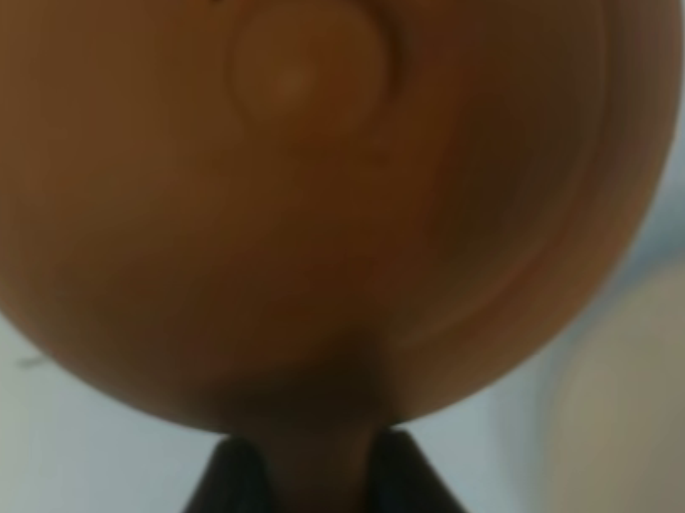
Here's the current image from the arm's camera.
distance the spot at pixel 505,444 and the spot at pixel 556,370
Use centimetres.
~2.4 centimetres

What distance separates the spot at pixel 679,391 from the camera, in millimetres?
~281 millimetres

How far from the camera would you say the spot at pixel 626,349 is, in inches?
~11.0 inches

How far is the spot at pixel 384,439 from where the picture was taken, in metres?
~0.114 metres

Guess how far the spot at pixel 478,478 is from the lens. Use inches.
~10.9 inches

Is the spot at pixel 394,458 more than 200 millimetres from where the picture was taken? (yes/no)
no

